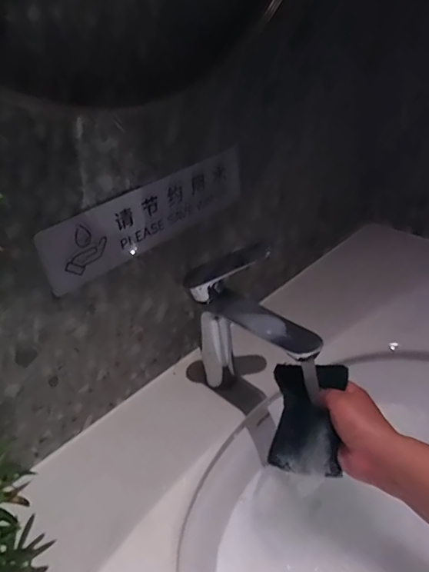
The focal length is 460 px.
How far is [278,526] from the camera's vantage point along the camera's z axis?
0.57 metres

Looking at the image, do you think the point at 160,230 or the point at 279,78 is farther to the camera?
the point at 279,78

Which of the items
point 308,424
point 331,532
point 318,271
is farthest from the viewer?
point 318,271

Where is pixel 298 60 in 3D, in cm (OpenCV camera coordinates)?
(12.2, -32.8, 66.3)

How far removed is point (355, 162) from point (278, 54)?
1.066 ft

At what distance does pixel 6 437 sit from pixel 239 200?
0.43 metres

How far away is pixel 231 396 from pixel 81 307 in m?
0.24

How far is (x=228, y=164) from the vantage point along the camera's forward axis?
62.8 centimetres

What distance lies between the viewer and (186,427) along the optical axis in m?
0.60

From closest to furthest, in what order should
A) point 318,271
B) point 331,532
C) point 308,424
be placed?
1. point 308,424
2. point 331,532
3. point 318,271

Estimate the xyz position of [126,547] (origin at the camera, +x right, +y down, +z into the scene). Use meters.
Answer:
(-0.094, 0.279, 0.488)

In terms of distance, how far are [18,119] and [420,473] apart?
18.93 inches

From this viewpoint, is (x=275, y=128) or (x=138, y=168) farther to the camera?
(x=275, y=128)

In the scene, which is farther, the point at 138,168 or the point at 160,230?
the point at 160,230

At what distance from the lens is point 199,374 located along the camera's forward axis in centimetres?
66.6

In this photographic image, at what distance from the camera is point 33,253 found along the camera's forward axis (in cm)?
47.3

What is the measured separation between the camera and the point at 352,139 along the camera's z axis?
86.3cm

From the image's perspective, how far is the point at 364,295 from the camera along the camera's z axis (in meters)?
0.80

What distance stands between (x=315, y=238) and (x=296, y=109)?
0.25 metres

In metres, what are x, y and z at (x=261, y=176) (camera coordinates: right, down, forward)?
(0.071, -0.165, 0.688)

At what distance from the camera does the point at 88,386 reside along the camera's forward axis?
592mm

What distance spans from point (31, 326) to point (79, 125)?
0.725ft

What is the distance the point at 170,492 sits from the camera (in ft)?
1.74
